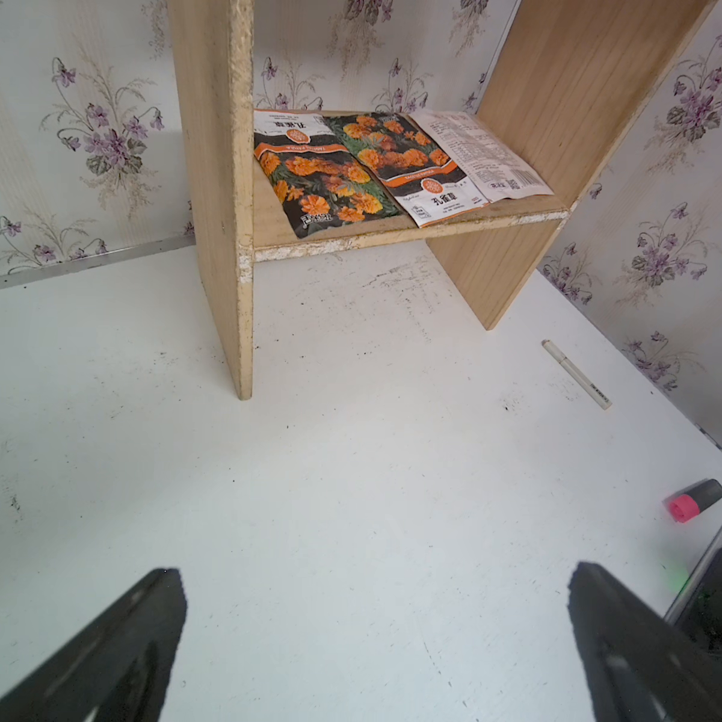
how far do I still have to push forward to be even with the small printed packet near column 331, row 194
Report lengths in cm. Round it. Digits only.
32
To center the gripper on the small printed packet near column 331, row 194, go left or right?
left
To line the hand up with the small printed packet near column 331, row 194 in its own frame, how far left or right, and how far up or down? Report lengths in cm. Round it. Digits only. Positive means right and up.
-4, 5
